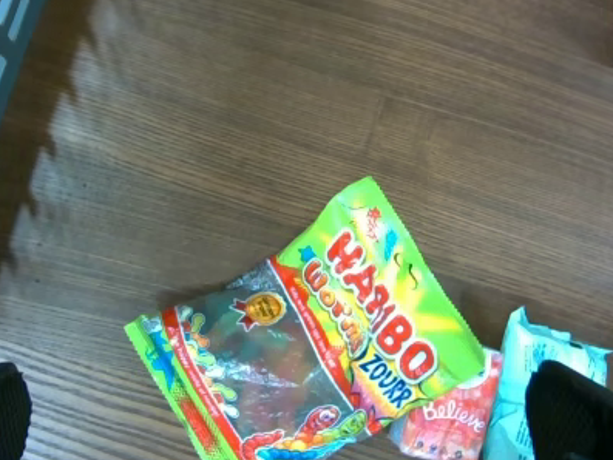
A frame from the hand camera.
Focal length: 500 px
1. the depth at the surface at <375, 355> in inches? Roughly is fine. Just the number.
12
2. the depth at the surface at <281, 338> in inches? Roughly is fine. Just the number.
11
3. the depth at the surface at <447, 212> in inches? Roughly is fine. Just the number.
14
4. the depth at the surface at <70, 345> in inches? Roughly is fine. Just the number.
12
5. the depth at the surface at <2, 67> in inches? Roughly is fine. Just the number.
10
